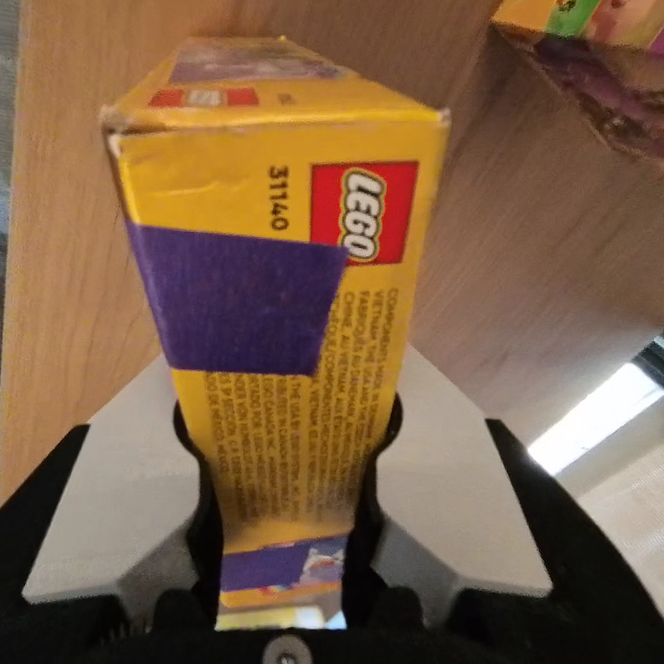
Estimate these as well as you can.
Which is nearer to us in this shot, pixel (258, 430) or pixel (646, 325)?
(A) pixel (258, 430) (B) pixel (646, 325)
A
Need depth of pixel (410, 518) from the camera.
(A) 7.0 centimeters (B) 12.9 centimeters
A
Depth estimate for pixel (103, 442), please.
(A) 8.1 centimeters (B) 11.7 centimeters (C) 16.9 centimeters
A
Can you tell if pixel (110, 407) is more than 5 centimeters away from the camera?
(A) No (B) Yes
B
Estimate the real-world distance between pixel (258, 430) and pixel (646, 325).
(A) 53.0 centimeters (B) 95.7 centimeters
A
Tell me the distance from the viewpoint to pixel (422, 496).
(A) 7.5 centimeters (B) 12.7 centimeters
A
